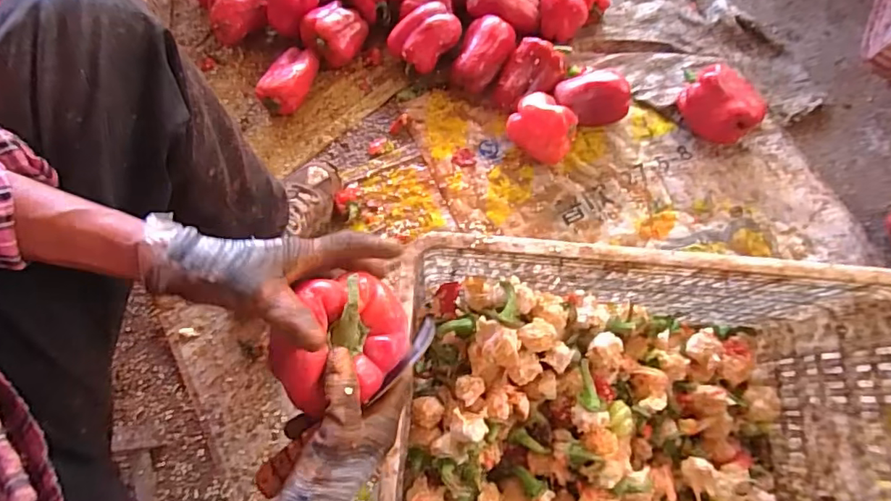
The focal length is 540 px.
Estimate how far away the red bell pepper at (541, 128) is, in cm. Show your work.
Opposite edges: (510, 114), (566, 155)
True size ≈ 11.2 cm
Apparent size = √((566 - 510)² + (155 - 114)²) = 69 px
Depth = focal length · true size / apparent size = 540 · 11.2 / 69 = 87.7 cm
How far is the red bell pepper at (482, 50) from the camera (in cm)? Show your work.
Opposite edges: (503, 20), (459, 89)
True size ≈ 14.0 cm
Apparent size = √((503 - 459)² + (89 - 20)²) = 82 px
Depth = focal length · true size / apparent size = 540 · 14.0 / 82 = 92.2 cm
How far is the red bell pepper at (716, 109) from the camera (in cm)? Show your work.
Opposite edges: (698, 71), (755, 129)
True size ≈ 13.1 cm
Apparent size = √((755 - 698)² + (129 - 71)²) = 81 px
Depth = focal length · true size / apparent size = 540 · 13.1 / 81 = 87.3 cm
